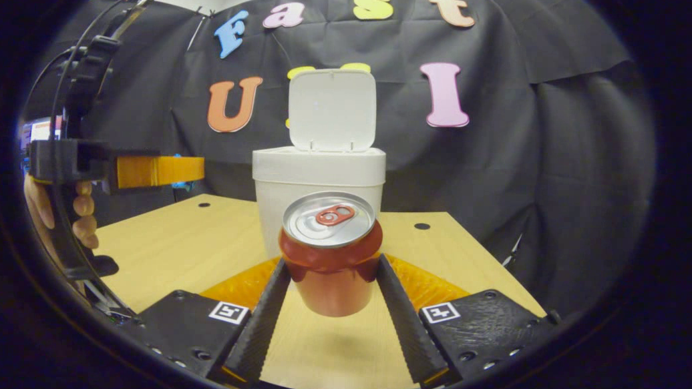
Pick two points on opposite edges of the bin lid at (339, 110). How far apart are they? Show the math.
Physical span ~ 19.1 cm
Edge pixels: (288, 110), (375, 110)
Apparent span = 375 - 288 = 87 px
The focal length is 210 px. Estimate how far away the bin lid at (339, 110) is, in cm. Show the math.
Depth = focal length * physical span / apparent span = 210 * 19.1 / 87 = 46.1 cm
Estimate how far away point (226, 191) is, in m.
0.93
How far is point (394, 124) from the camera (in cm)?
75.2
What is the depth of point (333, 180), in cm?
28.4
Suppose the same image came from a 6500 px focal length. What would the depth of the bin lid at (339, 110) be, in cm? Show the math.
Depth = focal length * physical span / apparent span = 6500 * 19.1 / 87 = 1427.0 cm
